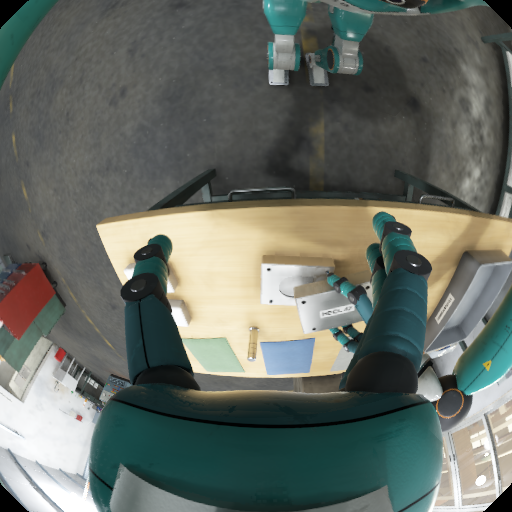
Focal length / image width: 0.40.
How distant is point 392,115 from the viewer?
30.77 inches

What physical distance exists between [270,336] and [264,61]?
1.205m

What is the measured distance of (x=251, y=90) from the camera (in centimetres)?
80.9

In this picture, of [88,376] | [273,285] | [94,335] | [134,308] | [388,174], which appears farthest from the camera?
[88,376]

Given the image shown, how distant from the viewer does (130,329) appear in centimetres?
6.1

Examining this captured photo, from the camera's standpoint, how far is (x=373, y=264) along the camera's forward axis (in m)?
0.112

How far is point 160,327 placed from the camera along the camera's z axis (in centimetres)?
6.3

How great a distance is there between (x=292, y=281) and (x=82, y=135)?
164.6cm

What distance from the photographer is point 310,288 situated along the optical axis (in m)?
0.310

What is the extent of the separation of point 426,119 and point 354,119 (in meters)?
0.521

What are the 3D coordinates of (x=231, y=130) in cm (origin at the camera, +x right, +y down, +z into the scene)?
(-12.8, -65.5, 93.6)

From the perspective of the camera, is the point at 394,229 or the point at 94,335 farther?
the point at 94,335

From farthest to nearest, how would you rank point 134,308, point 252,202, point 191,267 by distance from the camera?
point 191,267 → point 252,202 → point 134,308

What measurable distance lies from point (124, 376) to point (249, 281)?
475.8 cm

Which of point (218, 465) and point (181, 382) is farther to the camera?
point (181, 382)

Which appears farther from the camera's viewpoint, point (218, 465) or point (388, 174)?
point (388, 174)

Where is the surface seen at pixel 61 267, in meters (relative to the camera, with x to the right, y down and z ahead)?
(-2.232, 0.132, 1.617)

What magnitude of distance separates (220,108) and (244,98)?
135 millimetres

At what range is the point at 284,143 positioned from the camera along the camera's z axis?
959 mm

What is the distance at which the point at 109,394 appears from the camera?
9.630ft

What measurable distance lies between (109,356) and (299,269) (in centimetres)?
403.6

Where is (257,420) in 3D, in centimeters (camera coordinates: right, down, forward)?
(0.0, 2.6, 2.6)

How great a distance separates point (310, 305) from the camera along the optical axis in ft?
1.015
